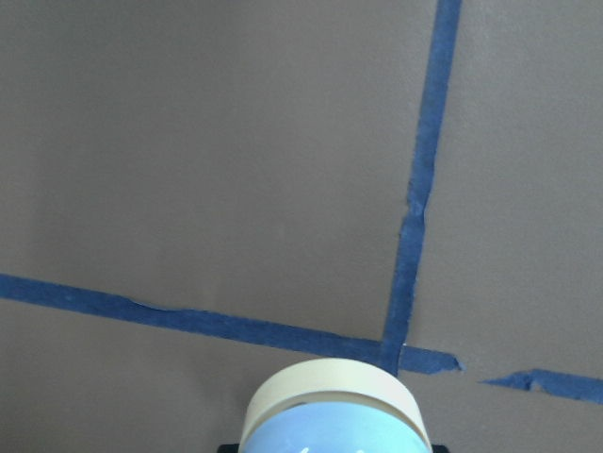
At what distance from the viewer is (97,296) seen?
18.3 centimetres

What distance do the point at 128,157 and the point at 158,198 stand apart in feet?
0.070

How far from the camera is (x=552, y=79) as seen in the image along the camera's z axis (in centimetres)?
18.3

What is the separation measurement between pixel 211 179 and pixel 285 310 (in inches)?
2.47

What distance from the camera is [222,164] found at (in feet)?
0.601

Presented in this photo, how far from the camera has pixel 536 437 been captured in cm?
18.2

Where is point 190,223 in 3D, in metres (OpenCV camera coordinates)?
(-0.046, -0.002, 0.183)

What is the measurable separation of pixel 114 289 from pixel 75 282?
16mm

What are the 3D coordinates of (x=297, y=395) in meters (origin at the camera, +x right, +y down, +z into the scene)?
(-0.001, 0.050, 0.132)

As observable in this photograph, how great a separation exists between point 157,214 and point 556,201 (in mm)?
167

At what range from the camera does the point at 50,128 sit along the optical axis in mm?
183

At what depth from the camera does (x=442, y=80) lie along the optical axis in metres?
0.183

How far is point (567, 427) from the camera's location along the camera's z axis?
0.598 ft

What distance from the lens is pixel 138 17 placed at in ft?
0.601

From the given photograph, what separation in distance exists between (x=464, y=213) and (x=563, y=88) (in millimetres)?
68

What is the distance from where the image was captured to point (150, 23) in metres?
0.183

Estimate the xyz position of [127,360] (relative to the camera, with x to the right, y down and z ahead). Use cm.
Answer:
(-7.3, 5.5, 18.3)

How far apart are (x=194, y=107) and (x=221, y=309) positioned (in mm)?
85
